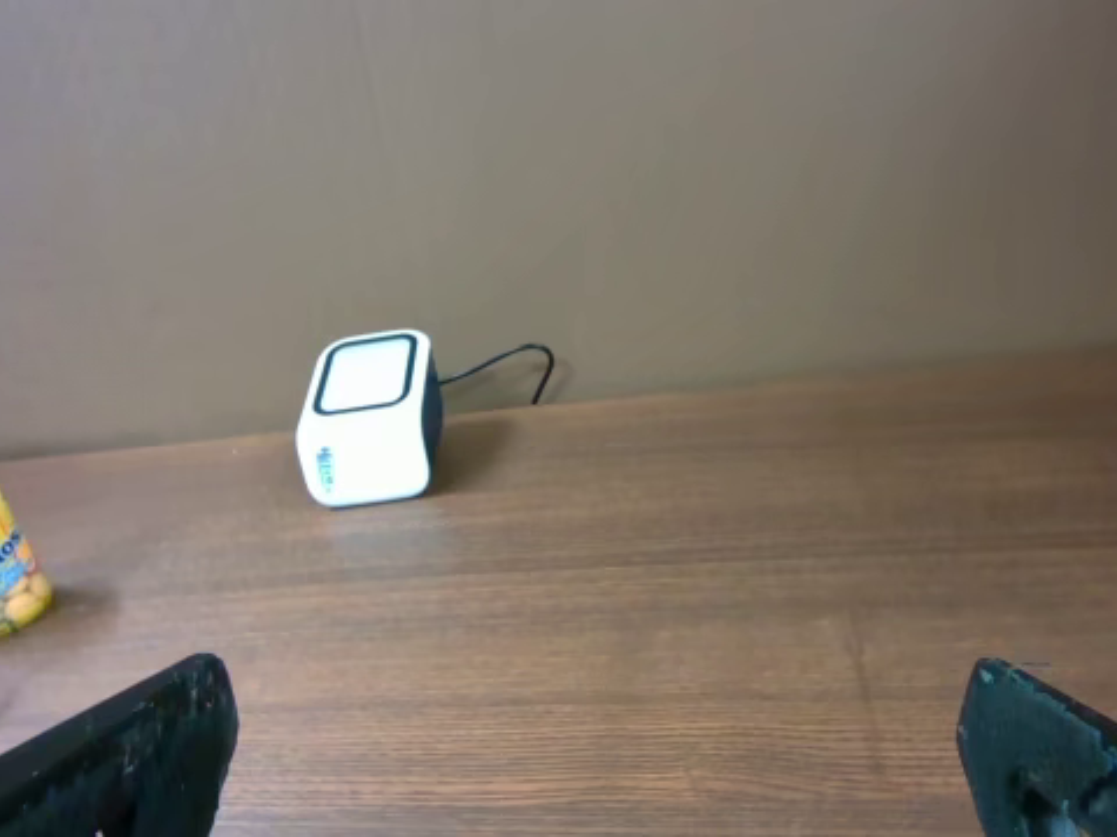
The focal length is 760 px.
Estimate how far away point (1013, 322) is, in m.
0.595
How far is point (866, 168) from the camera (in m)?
0.556
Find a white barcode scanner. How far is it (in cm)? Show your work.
Location: (375, 408)
Edge pixels: (298, 427), (441, 409)
Size in the image = √((441 - 298)² + (427 - 409)²) = 144 px
Actual size ≈ 9.8 cm
Depth = focal length · actual size / size in the image = 760 · 9.8 / 144 = 51.7 cm
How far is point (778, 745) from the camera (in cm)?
30.4
